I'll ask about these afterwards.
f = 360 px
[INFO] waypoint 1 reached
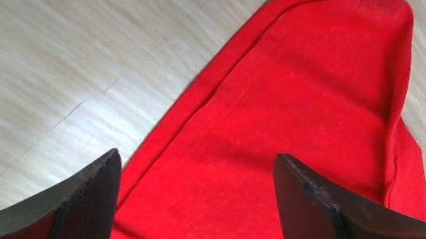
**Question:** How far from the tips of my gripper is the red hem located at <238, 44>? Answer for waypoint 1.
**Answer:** Estimated at 11 cm.

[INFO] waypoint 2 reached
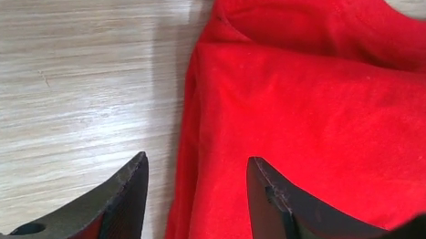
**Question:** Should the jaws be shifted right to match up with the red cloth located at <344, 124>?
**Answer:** Yes

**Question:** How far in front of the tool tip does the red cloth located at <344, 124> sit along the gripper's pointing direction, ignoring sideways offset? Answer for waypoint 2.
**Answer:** 4 cm ahead.

